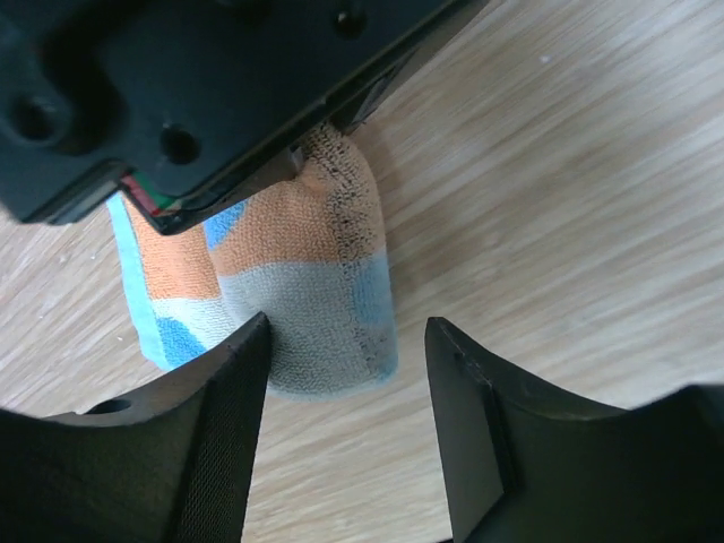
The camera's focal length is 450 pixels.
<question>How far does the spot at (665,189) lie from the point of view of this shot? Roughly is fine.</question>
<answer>0.13 metres.</answer>
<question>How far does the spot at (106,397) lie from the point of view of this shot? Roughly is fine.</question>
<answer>0.24 metres.</answer>
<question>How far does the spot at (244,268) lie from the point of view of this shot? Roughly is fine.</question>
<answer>0.13 metres.</answer>
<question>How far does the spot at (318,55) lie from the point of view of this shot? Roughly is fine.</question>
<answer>0.04 metres.</answer>
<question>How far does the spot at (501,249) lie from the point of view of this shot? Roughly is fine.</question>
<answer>0.15 metres.</answer>
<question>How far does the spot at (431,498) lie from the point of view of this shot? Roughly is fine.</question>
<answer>0.19 metres.</answer>
